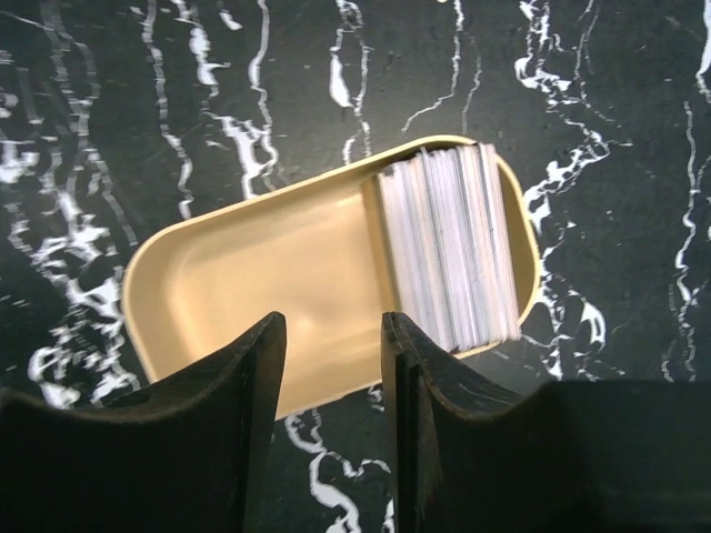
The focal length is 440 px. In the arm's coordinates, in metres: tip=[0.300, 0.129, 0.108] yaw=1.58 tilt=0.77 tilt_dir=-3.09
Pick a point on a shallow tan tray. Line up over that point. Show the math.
Shallow tan tray: pixel (300, 250)
Spot straight below the gripper: (343, 284)
Error right in the picture ~ -0.023 m
Error up in the picture ~ 0.018 m
Picture right, in the arm's axes = (cos(yaw), sin(yaw)) = (cos(1.58), sin(1.58)) = (-0.009, 1.000)
Picture up, in the arm's axes = (-sin(yaw), cos(yaw)) = (-1.000, -0.009)
Move = error right * picture right + error up * picture up = -0.023 * (-0.009, 1.000) + 0.018 * (-1.000, -0.009) = (-0.018, -0.023) m
New position = tip + move = (0.300, 0.129) + (-0.018, -0.023) = (0.282, 0.106) m
Distance to move = sqrt((-0.018)**2 + (-0.023)**2) = 0.029 m
Lined up to begin with (within 0.02 m)? 0.029 >= 0.02, so no
